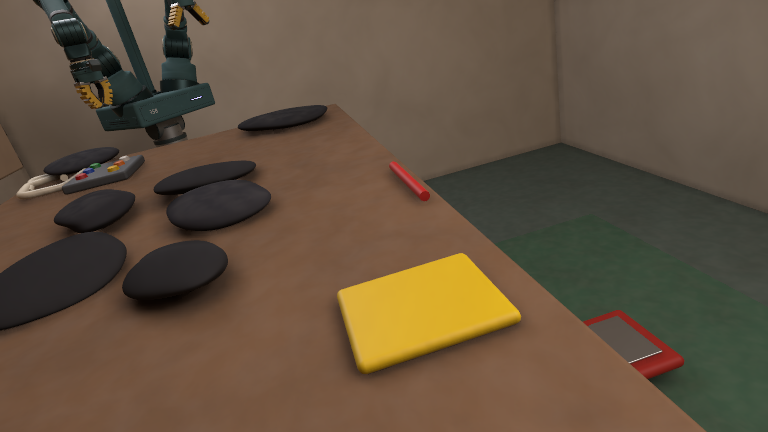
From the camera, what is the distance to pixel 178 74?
2026mm

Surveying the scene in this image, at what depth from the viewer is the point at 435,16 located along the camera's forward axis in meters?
2.748

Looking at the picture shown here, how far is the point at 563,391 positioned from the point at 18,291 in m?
0.731

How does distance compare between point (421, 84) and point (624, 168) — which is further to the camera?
point (421, 84)

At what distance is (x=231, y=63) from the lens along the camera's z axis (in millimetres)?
2575

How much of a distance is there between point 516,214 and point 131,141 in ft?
6.990

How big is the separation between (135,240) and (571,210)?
6.527 ft

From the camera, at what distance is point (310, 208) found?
832 millimetres

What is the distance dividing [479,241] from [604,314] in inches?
41.66

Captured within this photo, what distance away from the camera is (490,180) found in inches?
112.81

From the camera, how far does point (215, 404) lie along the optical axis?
16.61 inches

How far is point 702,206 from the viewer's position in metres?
2.075

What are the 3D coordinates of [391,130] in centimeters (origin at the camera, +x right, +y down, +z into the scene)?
(4.7, -53.7, 292.3)

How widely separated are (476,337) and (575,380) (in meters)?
0.095

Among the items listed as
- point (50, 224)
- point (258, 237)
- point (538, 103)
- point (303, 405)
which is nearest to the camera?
point (303, 405)

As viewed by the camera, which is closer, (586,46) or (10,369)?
(10,369)

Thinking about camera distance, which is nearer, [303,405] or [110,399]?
[303,405]

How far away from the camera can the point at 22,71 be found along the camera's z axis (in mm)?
2360

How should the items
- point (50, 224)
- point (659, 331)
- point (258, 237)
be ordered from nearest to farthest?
1. point (258, 237)
2. point (50, 224)
3. point (659, 331)

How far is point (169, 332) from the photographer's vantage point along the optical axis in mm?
549

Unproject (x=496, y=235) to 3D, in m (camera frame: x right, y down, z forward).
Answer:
(0.535, 0.093, 2.214)

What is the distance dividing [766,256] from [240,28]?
2590mm

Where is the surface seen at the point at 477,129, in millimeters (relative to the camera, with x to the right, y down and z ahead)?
(614, -568, 3059)
